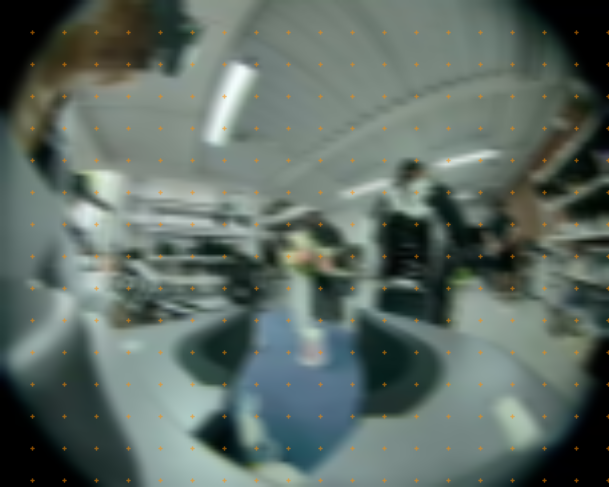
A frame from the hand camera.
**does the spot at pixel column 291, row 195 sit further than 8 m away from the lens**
No.

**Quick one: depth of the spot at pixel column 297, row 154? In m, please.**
2.51

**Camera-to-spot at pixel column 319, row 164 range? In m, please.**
2.83

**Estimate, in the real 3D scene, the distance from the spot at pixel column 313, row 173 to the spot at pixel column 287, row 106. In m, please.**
1.82

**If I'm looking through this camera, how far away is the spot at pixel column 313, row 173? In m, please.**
3.25

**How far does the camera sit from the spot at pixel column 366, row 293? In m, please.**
3.17

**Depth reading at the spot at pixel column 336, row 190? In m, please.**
4.24

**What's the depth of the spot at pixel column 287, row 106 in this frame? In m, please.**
1.48

